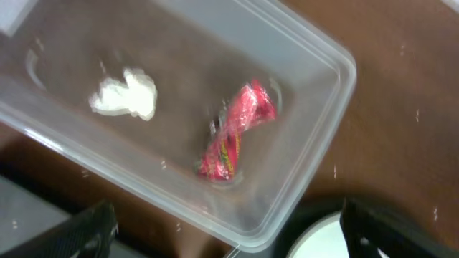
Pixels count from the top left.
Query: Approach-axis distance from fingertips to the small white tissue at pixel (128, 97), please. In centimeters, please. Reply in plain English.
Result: The forward distance from the fingertips along the gripper's axis to the small white tissue at pixel (128, 97) is 15.0 centimetres.
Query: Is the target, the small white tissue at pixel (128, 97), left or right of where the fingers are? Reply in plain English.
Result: With the gripper as reference, the small white tissue at pixel (128, 97) sits to the left.
